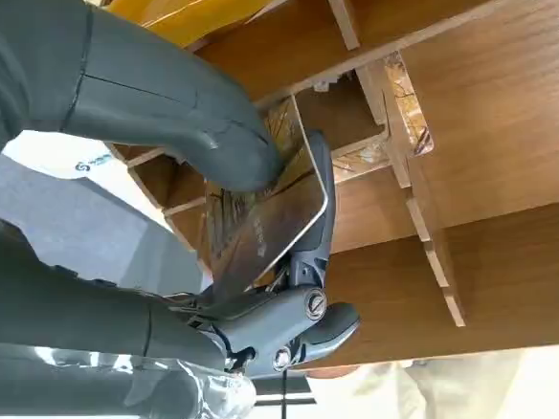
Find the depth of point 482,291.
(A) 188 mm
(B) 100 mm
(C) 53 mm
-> (A) 188 mm
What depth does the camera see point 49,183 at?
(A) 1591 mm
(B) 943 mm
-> (A) 1591 mm
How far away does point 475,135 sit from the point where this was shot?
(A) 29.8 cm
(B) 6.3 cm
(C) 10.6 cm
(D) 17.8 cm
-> (D) 17.8 cm
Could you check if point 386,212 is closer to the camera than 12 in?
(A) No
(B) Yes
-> (B) Yes
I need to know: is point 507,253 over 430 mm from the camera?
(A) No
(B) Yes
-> (A) No
